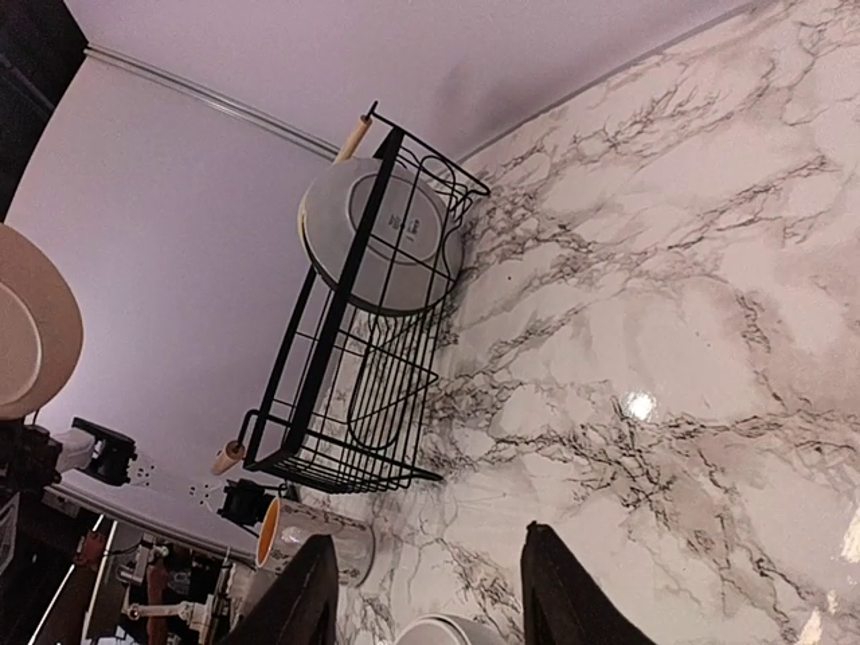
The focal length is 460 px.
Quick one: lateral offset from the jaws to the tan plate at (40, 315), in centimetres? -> 31.8 cm left
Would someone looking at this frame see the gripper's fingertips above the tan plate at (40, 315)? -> no
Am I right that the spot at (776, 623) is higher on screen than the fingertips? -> no
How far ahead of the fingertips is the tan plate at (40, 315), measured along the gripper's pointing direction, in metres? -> around 0.208 m
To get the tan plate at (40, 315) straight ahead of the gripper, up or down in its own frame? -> down
